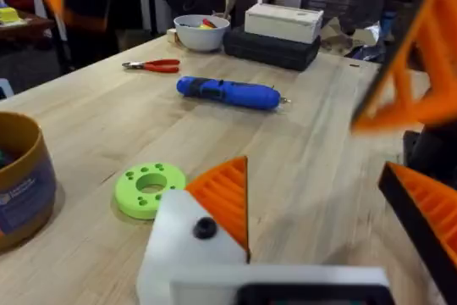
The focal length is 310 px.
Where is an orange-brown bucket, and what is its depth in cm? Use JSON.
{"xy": [13, 191], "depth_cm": 28.6}
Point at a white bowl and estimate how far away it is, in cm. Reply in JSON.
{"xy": [199, 39], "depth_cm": 80.7}
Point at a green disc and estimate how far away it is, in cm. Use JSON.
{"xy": [151, 178], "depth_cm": 40.2}
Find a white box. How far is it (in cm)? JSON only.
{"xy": [283, 22], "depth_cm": 77.6}
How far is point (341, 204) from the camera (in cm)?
40.7
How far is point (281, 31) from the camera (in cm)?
79.2
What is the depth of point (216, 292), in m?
0.114
